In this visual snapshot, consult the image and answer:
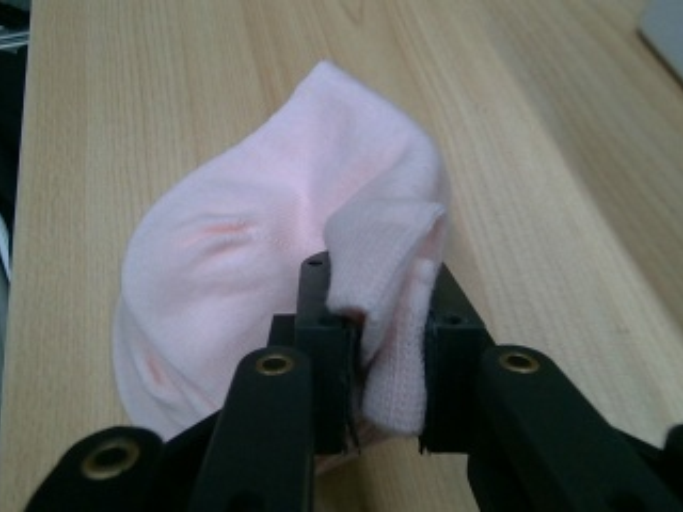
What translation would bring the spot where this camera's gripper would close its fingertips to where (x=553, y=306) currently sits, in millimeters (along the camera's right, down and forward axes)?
(50, 7, 13)

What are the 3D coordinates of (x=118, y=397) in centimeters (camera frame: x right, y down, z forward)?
(-4.8, 3.1, 9.9)

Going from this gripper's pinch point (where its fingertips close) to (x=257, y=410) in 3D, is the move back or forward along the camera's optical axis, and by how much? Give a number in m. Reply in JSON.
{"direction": "back", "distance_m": 0.053}

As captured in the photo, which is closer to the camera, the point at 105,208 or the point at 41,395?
the point at 41,395

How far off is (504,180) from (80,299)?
12.9cm

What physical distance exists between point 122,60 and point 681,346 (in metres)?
0.201

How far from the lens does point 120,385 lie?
0.097 metres

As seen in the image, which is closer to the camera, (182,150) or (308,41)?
(182,150)

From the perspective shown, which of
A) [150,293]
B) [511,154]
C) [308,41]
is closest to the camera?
[150,293]

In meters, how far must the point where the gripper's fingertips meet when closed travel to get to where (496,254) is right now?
0.043

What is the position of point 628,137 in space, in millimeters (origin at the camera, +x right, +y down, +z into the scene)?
(93, -39, 152)

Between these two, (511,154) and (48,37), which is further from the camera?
(48,37)

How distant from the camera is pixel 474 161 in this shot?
148 mm

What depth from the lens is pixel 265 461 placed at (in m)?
0.051

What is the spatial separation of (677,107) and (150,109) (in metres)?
0.179

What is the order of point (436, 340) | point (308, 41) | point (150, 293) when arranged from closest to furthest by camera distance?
point (436, 340)
point (150, 293)
point (308, 41)

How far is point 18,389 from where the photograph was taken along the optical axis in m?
0.116

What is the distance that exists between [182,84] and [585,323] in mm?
151

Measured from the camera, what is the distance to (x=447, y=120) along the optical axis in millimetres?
155

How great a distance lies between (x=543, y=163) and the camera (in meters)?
0.147

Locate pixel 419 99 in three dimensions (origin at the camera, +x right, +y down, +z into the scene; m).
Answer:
(0.027, -0.054, 0.160)

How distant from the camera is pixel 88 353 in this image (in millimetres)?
119

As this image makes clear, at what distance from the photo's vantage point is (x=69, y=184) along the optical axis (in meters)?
0.145

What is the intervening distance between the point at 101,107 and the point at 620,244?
0.173 m

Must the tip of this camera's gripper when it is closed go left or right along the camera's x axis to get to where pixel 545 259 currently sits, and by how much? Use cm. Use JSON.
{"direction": "right", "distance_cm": 5.1}

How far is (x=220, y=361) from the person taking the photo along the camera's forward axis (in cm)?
9.5

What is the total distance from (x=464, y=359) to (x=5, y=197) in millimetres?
177
